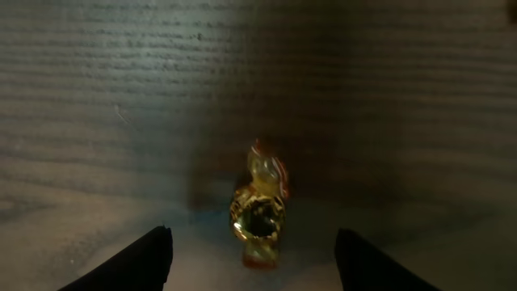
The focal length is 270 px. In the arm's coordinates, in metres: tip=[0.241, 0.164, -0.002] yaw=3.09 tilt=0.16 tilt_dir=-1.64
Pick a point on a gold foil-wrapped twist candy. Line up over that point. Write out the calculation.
Gold foil-wrapped twist candy: pixel (260, 205)
Where the gripper would land: (257, 229)
Offset right in the image ≈ 0.001 m
Offset up in the image ≈ 0.011 m
Image right, in the arm's axes = (cos(yaw), sin(yaw)) = (cos(3.09), sin(3.09)) = (-0.999, 0.052)
Image up, in the arm's axes = (-sin(yaw), cos(yaw)) = (-0.052, -0.999)
Move = offset right × image right + offset up × image up = 0.001 × (-0.999, 0.052) + 0.011 × (-0.052, -0.999) = (-0.002, -0.011) m
New position = tip + move = (0.241, 0.164) + (-0.002, -0.011) = (0.239, 0.153) m
Length of the move = √((-0.002)² + (-0.011)²) = 0.011 m
Lined up before moving (within 0.02 m)? 0.011 < 0.02, so yes
